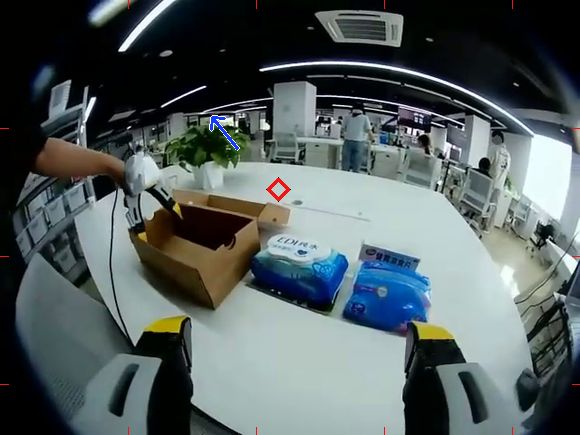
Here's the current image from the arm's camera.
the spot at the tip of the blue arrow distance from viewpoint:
190.9 in
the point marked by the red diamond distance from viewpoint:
29.5 in
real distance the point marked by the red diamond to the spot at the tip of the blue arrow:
238.9 in
